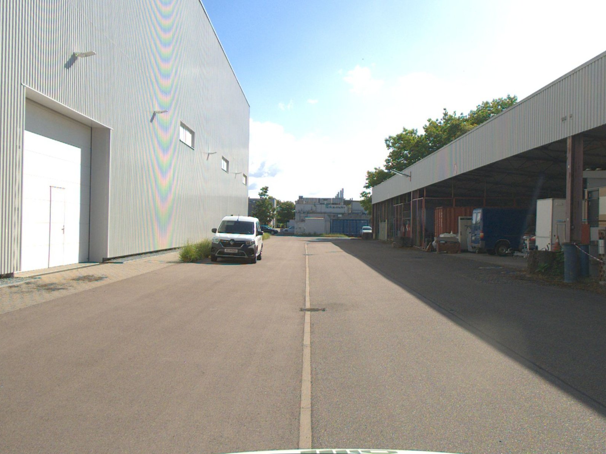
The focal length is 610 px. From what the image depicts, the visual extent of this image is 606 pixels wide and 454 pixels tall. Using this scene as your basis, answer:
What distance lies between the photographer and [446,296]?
42.8 feet

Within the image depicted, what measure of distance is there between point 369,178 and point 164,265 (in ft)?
197

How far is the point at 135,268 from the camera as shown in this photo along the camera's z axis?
19279 millimetres

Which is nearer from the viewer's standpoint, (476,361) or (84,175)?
(476,361)

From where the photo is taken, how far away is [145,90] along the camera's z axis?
83.3 ft

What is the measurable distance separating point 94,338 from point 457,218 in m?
31.9

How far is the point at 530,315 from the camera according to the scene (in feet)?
33.5

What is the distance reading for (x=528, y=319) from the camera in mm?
9886

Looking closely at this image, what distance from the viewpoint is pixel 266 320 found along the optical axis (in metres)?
10.2

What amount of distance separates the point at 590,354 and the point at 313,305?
20.3ft

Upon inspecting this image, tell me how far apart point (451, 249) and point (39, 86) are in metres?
23.6

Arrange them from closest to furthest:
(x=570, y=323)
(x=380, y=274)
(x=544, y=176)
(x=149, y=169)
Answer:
(x=570, y=323), (x=380, y=274), (x=149, y=169), (x=544, y=176)

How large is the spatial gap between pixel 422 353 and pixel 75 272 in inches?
490

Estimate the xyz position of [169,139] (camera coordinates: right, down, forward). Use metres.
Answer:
(-6.51, -4.06, 29.85)

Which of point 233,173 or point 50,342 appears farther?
point 233,173

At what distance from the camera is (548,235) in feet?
70.9

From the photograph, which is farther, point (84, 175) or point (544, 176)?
point (544, 176)

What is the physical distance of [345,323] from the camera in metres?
9.88

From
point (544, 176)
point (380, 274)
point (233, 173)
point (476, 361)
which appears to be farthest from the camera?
point (233, 173)

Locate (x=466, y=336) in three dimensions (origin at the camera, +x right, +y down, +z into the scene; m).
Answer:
(2.26, 1.44, 8.43)

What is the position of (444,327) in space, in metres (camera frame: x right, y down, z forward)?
(2.15, 1.45, 9.26)

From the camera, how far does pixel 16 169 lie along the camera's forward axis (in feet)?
47.3

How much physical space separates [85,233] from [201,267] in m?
3.99
